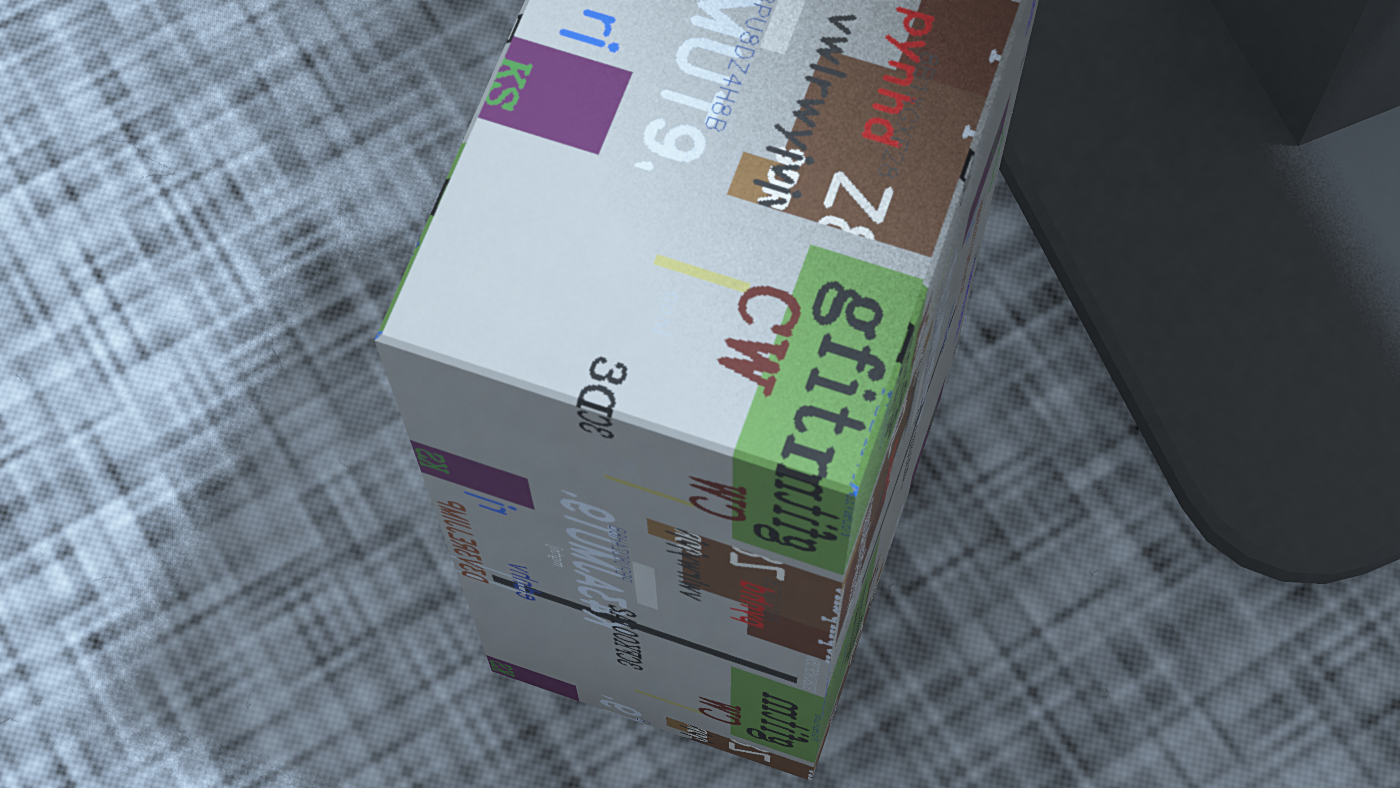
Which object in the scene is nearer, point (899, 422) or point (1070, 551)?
point (899, 422)

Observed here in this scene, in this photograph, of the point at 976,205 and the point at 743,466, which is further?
the point at 976,205

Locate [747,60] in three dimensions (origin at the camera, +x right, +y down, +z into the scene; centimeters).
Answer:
(0.6, -4.4, 29.8)

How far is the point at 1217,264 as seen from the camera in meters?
0.45

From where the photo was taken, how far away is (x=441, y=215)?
0.29 meters

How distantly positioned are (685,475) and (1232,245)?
0.640 feet

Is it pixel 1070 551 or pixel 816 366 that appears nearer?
pixel 816 366

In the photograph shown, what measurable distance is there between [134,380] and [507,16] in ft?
0.36

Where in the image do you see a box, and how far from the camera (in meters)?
(699,339), 0.282 meters

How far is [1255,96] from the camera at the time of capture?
46.1cm

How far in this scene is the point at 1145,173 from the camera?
454 millimetres

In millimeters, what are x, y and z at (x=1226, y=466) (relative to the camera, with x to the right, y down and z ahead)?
(100, 14, 430)

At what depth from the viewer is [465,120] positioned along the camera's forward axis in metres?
0.47

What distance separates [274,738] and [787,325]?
0.594 feet

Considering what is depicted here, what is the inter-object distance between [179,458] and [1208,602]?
0.656 ft

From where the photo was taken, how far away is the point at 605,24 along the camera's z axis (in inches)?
11.81

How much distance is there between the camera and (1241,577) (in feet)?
1.42

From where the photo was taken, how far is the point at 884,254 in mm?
287
